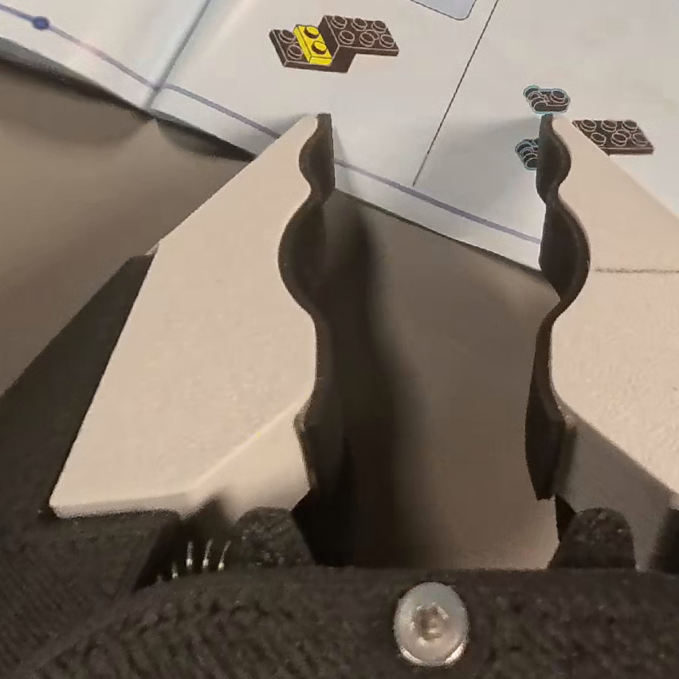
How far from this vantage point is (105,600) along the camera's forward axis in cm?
6.6

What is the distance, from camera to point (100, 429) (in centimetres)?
7.9

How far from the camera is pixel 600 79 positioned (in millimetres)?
136

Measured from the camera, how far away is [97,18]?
0.460 ft

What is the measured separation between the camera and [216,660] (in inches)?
2.27

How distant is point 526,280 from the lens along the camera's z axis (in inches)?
5.57

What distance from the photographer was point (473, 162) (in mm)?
140
